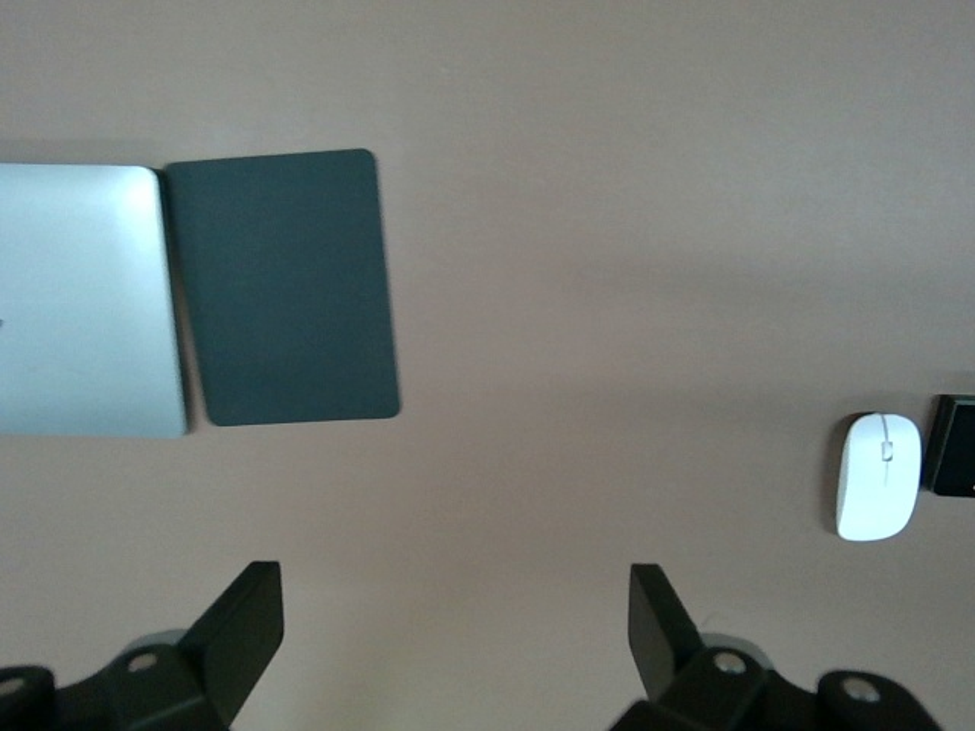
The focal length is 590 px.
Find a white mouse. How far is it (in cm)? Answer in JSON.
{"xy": [881, 450], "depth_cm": 46.5}
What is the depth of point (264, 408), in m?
0.481
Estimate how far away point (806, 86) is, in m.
0.418
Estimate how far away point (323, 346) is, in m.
0.468
